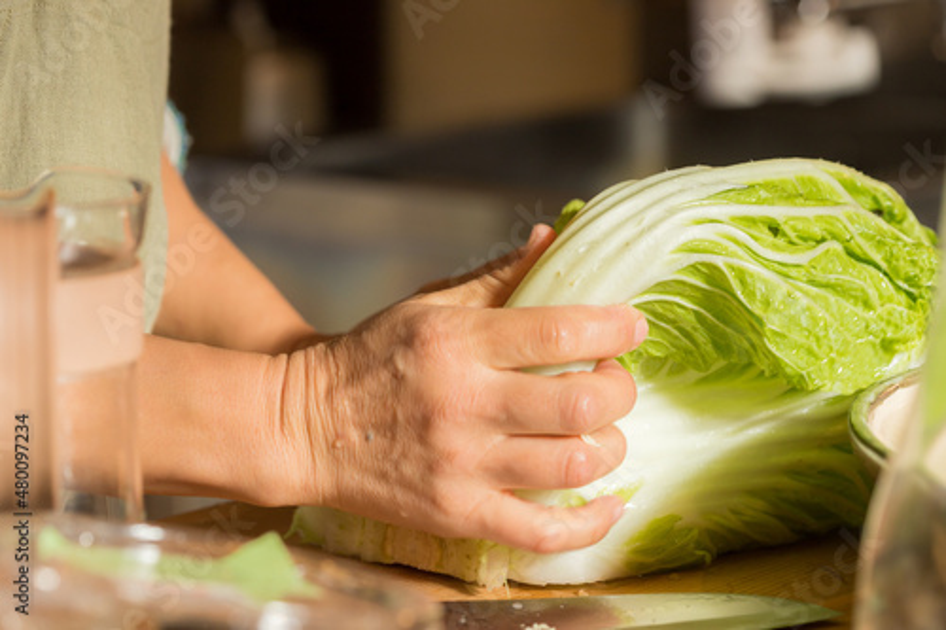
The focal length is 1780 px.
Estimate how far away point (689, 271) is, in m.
0.742
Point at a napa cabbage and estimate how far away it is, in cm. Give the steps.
Location: (714, 364)
Opposite edges: (470, 579), (901, 199)
Span in the image = √((901 − 470)² + (579 − 199)²) = 575 px
True span ≈ 24.7 cm
Distance = focal length × true span / span in the image = 1780 × 24.7 / 575 = 76.5 cm
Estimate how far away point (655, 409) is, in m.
0.770
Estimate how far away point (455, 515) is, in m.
0.731
